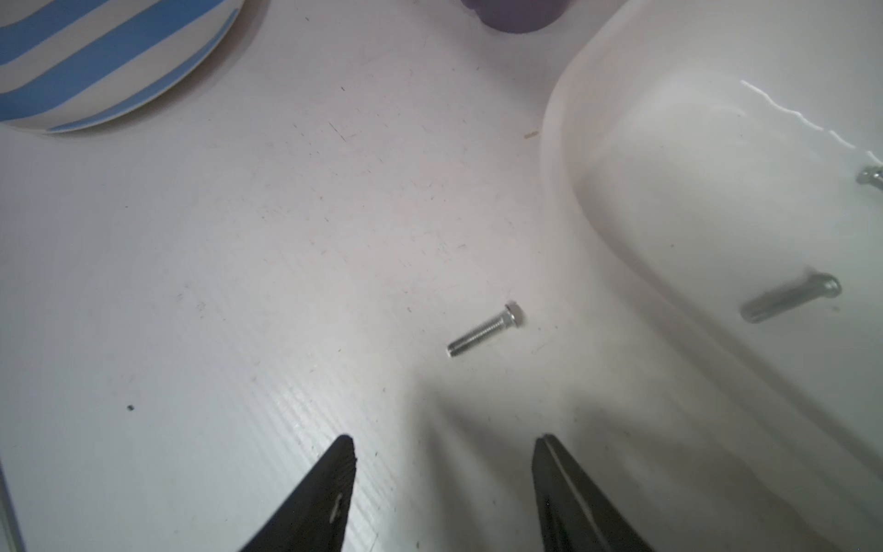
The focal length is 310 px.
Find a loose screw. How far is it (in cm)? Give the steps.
Position in the image: (486, 330)
Opposite edges: (453, 357), (521, 309)
Apparent span = sqrt((521 - 453)^2 + (357 - 309)^2) = 83 px
Real span ≈ 3.6 cm
Distance from the camera = focal length * real span / apparent span = 310 * 3.6 / 83 = 13.4 cm
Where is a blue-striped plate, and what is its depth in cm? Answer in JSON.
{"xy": [95, 58], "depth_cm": 19.6}
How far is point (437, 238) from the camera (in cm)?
14.9
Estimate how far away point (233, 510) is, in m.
0.126
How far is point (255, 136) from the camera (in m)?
0.176
